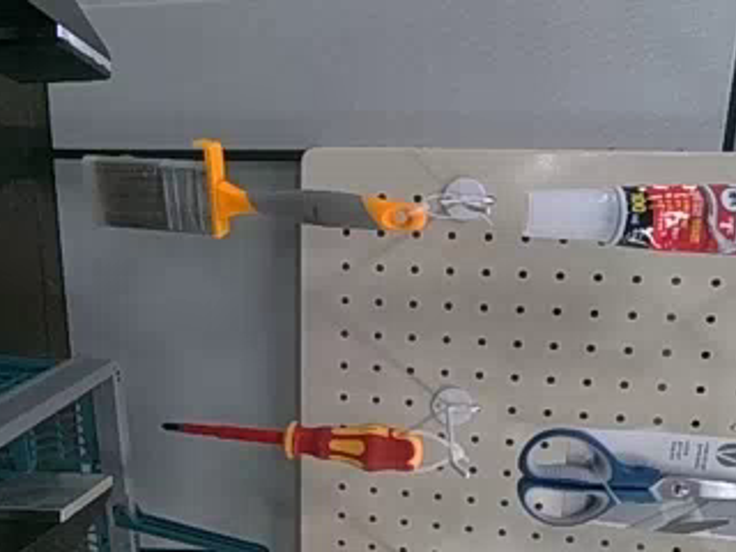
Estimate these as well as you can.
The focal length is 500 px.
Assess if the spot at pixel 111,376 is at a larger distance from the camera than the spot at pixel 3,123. no
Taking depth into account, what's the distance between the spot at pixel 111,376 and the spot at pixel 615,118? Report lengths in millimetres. 440 mm
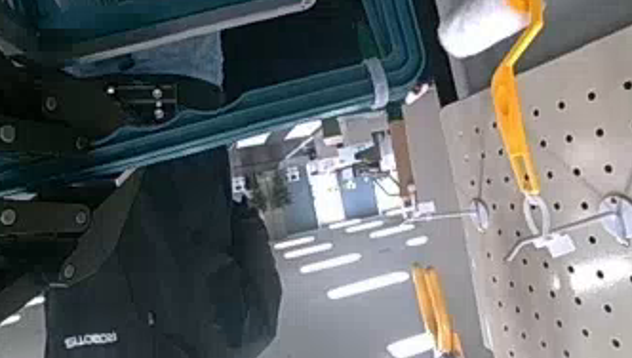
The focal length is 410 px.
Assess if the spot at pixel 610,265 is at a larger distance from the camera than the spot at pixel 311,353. no
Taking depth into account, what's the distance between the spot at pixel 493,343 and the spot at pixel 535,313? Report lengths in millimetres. 108 mm
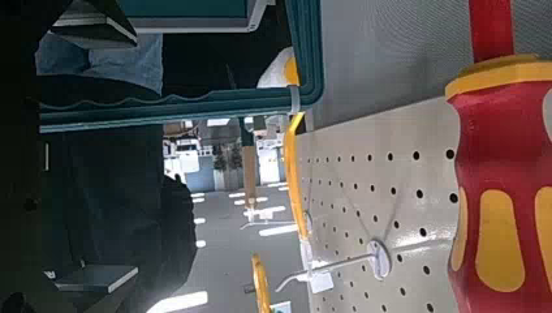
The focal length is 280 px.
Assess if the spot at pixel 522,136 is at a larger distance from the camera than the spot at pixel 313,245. no
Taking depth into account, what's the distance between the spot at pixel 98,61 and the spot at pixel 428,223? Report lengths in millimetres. 835 mm
